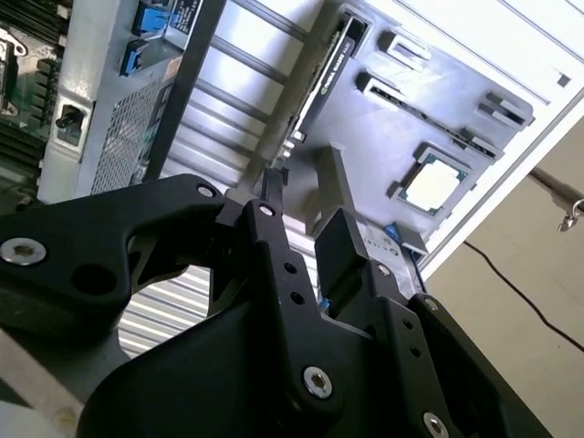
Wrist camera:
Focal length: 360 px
Taking depth into account, the surface at (267, 143) and the surface at (458, 239) are 24 centimetres apart.
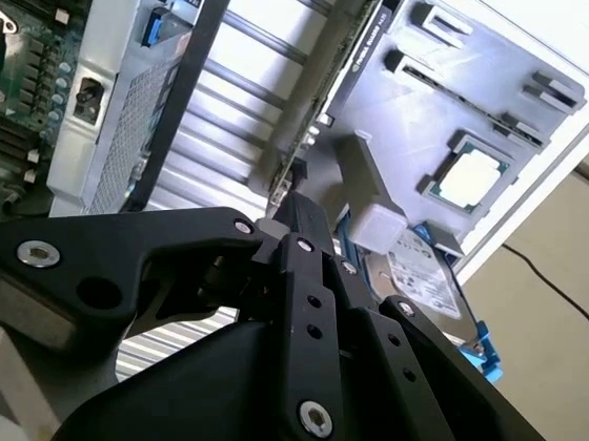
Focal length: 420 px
Taking depth into account, the surface at (568, 309) and the surface at (6, 228) are 193 centimetres apart.
